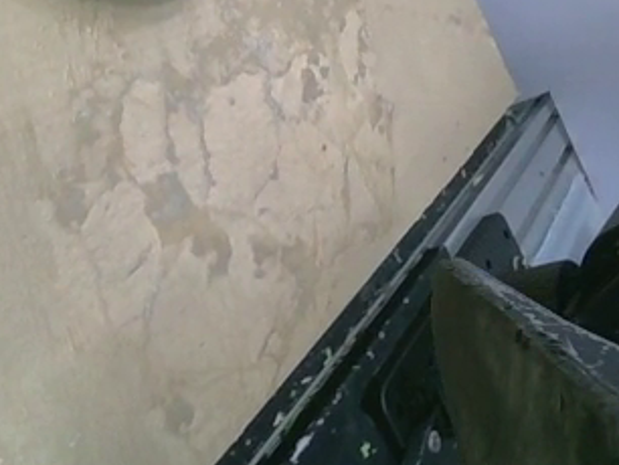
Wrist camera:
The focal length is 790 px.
As the crow flies, the surface at (90, 449) to the surface at (162, 59) is 0.152 metres.
The distance between the camera and the surface at (162, 59) comes out to 0.311 metres.
Of the surface at (231, 441) and the surface at (298, 296), the camera is closer to the surface at (231, 441).
